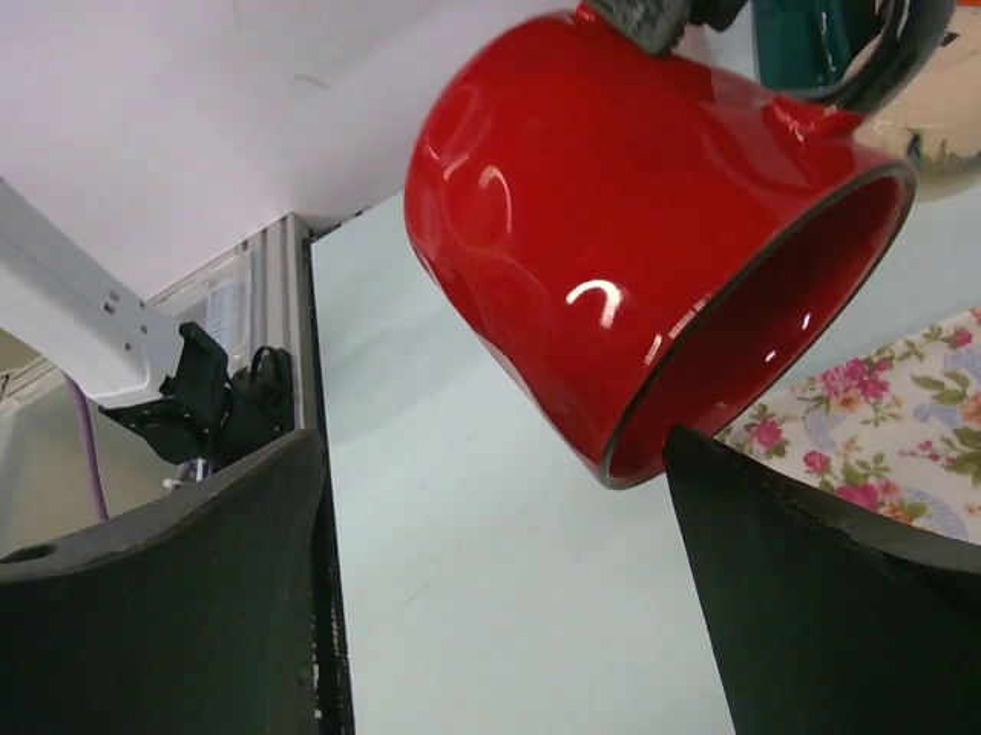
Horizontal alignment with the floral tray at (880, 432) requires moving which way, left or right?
Right

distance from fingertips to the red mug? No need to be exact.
7 centimeters

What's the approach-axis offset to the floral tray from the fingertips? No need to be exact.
10 centimeters

